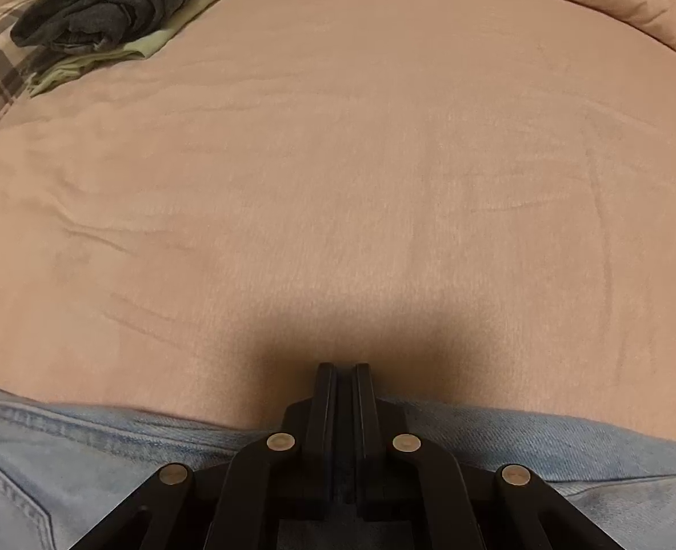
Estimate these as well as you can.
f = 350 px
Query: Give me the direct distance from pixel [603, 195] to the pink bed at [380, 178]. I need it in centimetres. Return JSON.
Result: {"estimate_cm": 11.1}
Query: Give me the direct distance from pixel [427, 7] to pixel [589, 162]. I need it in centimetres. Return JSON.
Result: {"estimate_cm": 20.6}
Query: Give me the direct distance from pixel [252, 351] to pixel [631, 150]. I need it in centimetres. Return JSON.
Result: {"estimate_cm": 22.9}
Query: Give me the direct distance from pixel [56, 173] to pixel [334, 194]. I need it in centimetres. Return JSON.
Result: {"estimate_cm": 20.3}
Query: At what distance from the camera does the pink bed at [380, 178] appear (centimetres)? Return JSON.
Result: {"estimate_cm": 14.5}
